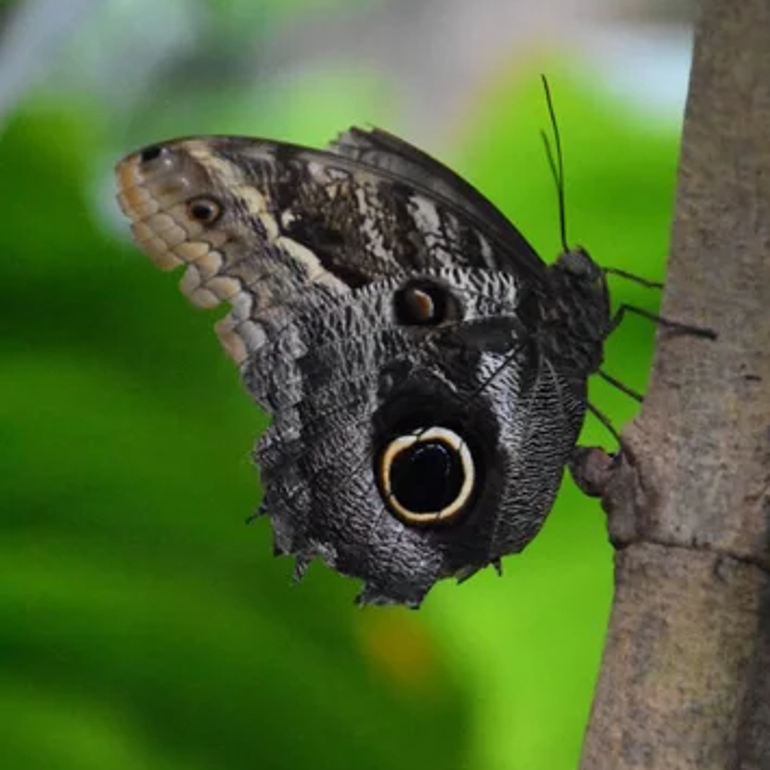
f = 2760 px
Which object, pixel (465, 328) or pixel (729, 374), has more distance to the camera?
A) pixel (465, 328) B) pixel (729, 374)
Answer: A
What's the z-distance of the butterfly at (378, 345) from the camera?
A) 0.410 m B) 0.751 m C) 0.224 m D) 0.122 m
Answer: A
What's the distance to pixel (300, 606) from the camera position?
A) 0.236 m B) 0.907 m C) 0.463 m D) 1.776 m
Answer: C
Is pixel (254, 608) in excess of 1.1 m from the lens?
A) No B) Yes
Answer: A
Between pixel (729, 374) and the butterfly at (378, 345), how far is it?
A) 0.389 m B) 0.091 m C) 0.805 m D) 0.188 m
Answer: B
